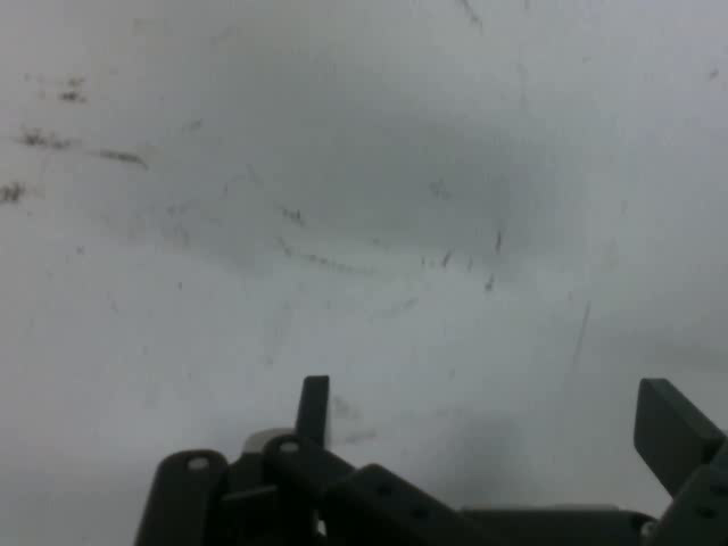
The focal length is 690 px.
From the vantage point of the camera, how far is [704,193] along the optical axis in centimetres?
25.4

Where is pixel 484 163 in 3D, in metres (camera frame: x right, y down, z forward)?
(0.043, -0.040, 0.251)

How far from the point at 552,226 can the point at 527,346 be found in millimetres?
47

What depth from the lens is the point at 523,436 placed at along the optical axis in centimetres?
27.0

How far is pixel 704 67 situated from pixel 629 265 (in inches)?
2.93

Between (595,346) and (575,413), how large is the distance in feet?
0.091

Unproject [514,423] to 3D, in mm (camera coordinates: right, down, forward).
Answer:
(58, 59, 269)

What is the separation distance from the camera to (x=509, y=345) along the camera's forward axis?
0.264 meters

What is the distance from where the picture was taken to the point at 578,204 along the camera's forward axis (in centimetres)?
25.4

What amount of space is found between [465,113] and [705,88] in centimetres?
8.5

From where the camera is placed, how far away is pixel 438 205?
25.4 cm

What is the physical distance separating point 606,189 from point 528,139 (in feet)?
0.113

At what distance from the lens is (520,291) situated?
10.23 inches

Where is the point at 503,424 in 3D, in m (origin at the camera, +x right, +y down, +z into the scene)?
(0.054, 0.060, 0.269)

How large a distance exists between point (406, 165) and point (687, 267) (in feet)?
0.365

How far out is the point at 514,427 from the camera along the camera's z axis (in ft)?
0.884

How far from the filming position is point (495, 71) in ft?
0.807

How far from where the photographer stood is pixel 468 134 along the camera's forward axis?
0.250 m
